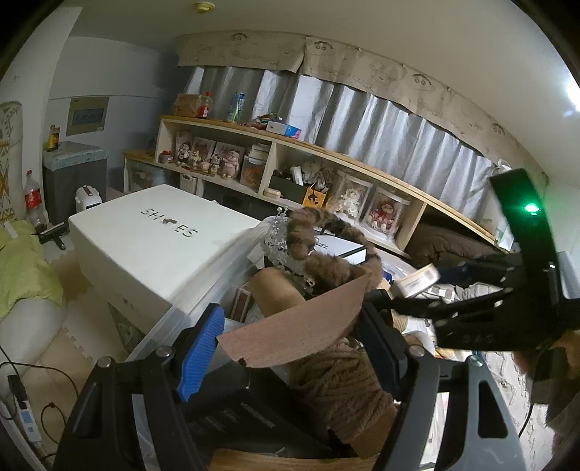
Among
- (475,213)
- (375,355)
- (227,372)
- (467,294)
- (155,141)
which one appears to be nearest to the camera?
(375,355)

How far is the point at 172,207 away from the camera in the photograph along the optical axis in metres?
0.371

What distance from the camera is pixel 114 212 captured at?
29.6 cm

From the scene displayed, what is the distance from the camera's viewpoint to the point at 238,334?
0.102m

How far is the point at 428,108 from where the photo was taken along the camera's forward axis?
819 mm

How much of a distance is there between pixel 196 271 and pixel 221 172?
3.080 ft

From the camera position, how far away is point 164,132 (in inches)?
38.77

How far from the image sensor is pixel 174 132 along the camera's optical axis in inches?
40.50

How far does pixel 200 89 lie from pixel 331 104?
85.8 cm

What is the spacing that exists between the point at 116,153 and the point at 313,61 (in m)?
1.690

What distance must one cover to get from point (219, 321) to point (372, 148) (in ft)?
3.807

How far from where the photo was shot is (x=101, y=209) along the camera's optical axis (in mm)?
291

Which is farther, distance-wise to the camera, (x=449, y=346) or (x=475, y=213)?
(x=475, y=213)

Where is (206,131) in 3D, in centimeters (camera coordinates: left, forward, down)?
(44.6, 105.4, -64.8)

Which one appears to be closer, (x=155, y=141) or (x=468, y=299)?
(x=468, y=299)

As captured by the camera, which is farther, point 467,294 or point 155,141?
point 155,141

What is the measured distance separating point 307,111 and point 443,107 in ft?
2.476

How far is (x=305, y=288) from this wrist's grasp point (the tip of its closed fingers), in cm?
9.5

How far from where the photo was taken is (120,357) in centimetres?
40.6

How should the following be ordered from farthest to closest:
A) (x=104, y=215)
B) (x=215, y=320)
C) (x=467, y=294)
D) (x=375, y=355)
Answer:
(x=467, y=294), (x=104, y=215), (x=215, y=320), (x=375, y=355)

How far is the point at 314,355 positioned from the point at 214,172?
3.591ft

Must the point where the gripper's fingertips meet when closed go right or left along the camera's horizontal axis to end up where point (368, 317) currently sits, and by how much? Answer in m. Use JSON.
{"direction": "right", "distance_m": 0.039}

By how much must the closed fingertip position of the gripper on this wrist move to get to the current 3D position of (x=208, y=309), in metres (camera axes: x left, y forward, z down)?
(0.040, -0.024, -0.003)

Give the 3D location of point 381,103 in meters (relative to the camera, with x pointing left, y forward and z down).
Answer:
(-0.486, 0.898, -0.749)

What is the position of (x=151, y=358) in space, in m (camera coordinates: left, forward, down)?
(0.052, 0.067, 0.042)

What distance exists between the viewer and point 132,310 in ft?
0.782

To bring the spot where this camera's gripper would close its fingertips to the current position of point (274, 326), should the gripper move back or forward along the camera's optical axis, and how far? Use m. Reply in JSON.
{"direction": "back", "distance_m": 0.027}
